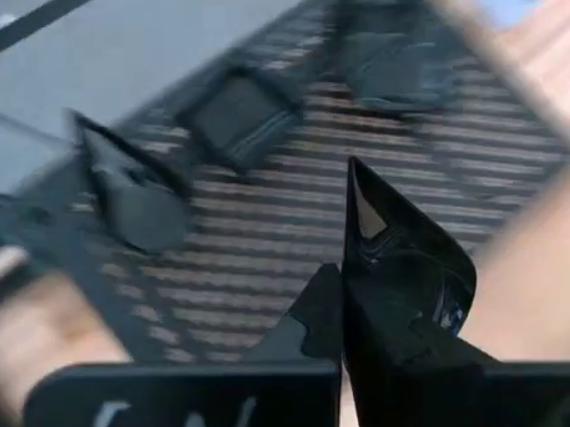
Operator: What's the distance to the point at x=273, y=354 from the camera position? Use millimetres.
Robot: 61 millimetres, roughly.
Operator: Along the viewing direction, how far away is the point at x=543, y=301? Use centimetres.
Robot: Depth: 38.0 centimetres.
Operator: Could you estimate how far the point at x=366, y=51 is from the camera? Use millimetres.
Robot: The camera is 272 millimetres from the point at x=366, y=51.
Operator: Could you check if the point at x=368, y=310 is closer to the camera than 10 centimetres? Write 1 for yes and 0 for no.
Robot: 1
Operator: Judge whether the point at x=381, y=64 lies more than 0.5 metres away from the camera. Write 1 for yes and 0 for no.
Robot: 0
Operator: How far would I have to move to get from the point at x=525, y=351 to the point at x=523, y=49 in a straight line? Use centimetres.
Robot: Roughly 33.1 centimetres in a straight line.
